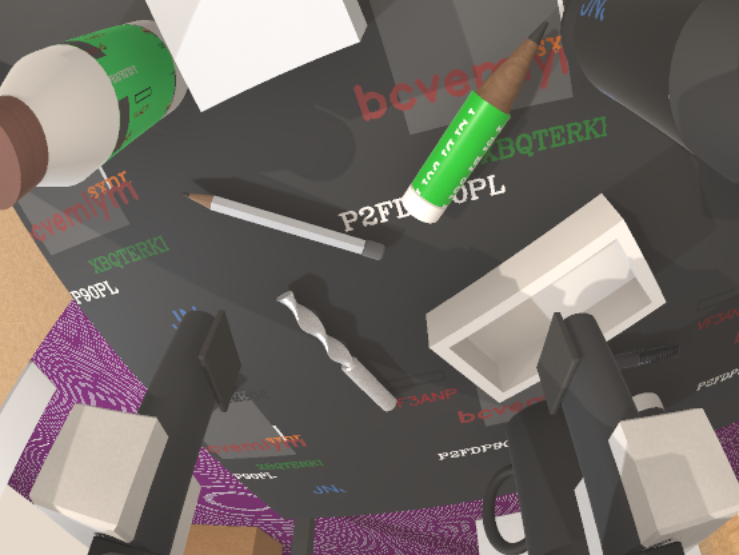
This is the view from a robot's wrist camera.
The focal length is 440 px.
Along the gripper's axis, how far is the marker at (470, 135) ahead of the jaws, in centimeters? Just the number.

8.3

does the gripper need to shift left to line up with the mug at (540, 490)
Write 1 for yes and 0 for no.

0

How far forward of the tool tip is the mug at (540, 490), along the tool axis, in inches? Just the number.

1.5

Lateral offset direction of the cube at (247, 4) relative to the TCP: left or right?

left

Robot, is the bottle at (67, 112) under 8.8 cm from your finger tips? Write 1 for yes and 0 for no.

0

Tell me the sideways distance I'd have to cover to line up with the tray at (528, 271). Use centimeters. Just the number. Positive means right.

6.7

